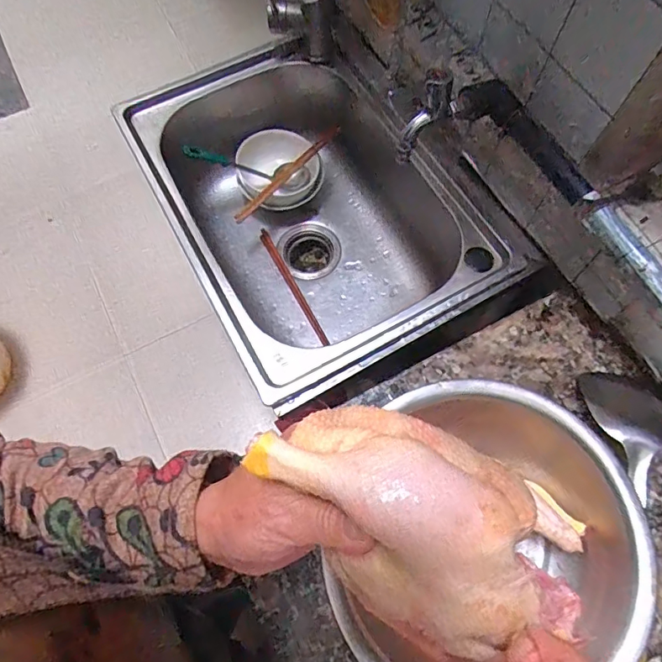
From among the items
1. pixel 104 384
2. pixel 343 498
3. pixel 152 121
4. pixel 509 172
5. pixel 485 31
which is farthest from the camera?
pixel 104 384

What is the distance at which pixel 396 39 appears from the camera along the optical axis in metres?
0.67

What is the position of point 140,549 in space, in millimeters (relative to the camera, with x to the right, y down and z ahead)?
(-111, 127, 279)

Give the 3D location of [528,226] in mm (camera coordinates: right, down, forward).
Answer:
(241, -128, 587)

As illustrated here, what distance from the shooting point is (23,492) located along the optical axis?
11.90 inches

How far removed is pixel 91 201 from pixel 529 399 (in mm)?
1455

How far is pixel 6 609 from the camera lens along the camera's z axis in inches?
8.53

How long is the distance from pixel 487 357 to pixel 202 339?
97.6 cm

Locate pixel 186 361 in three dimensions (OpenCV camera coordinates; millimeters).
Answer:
(-414, 88, 1371)

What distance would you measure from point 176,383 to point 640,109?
1254 mm

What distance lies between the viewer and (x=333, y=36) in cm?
71.4

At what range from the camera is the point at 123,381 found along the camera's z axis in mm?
1340

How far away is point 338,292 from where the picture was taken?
790mm

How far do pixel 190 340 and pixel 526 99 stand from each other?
42.38 inches

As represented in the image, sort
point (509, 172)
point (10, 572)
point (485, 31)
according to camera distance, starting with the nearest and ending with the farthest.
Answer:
point (10, 572) < point (485, 31) < point (509, 172)

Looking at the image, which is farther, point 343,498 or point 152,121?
point 152,121

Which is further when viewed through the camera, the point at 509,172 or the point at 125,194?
the point at 125,194

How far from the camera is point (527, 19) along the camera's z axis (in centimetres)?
46.1

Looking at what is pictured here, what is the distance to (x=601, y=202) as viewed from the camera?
47.8 cm

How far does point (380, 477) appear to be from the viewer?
191 millimetres

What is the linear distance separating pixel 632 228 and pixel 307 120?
53.9 cm

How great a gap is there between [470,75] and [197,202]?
472 millimetres

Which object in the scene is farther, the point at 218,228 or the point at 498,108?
the point at 218,228
